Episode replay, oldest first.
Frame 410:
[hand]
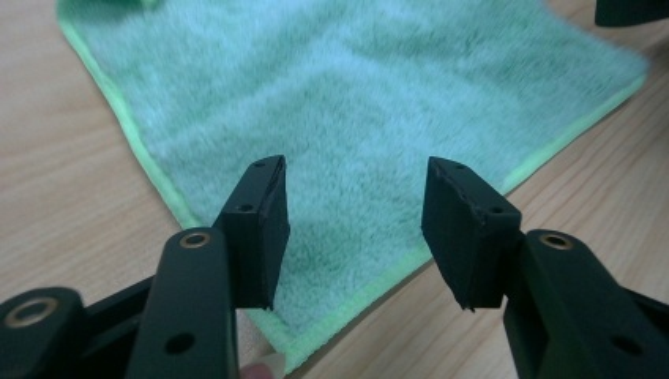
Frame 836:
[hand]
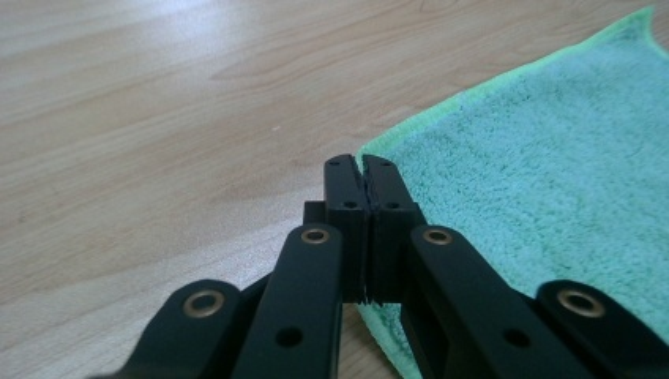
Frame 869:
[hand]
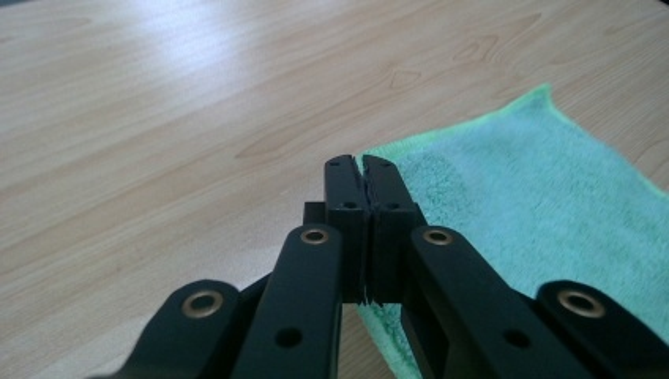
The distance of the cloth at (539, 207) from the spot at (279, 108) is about 17.8 centimeters.
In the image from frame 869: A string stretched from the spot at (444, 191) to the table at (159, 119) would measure 18.4 centimeters.
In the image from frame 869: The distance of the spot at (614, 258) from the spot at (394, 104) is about 16.3 centimeters.
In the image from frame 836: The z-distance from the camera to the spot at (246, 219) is 12.4 centimeters.
